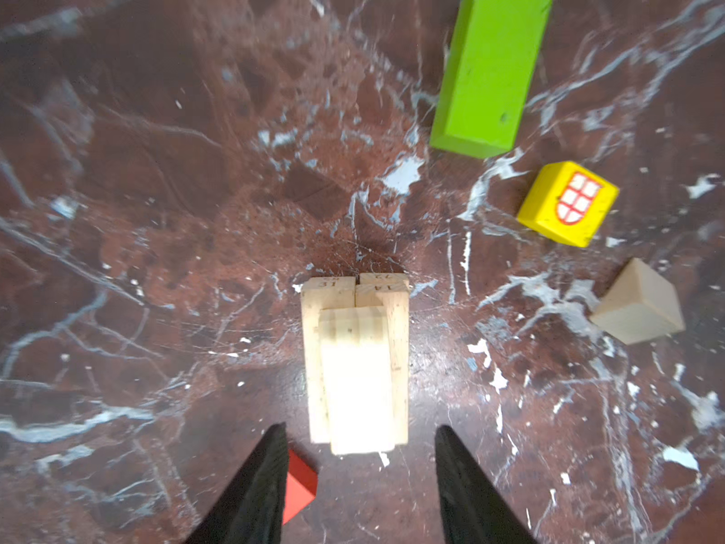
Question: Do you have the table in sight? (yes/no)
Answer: yes

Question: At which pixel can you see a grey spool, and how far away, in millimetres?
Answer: grey spool not visible

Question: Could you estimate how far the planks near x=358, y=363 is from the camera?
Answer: 132 millimetres

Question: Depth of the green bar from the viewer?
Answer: 121 millimetres

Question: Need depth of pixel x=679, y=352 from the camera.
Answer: 179 millimetres

